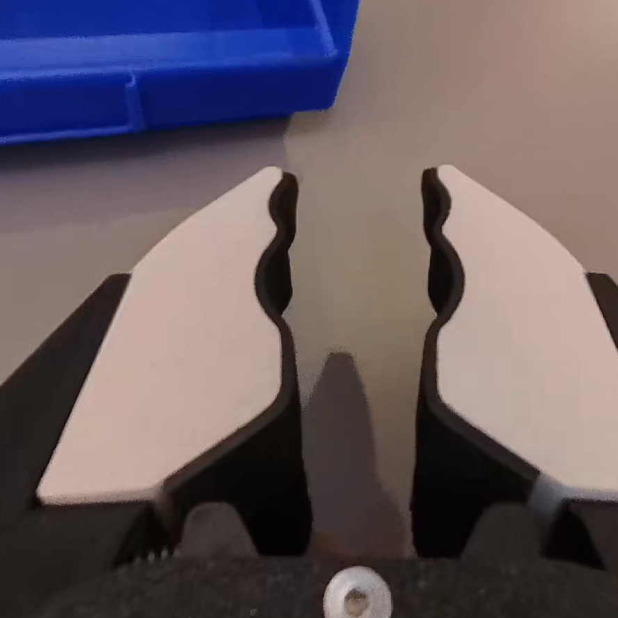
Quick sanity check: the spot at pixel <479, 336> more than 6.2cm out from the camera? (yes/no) Yes.
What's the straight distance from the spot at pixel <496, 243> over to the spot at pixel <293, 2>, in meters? 0.139m.
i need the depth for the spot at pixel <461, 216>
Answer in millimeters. 103mm.
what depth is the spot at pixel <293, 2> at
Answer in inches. 7.3in.
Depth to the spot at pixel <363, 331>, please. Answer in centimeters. 18.8cm.
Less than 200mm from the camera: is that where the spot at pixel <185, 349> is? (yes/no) Yes.
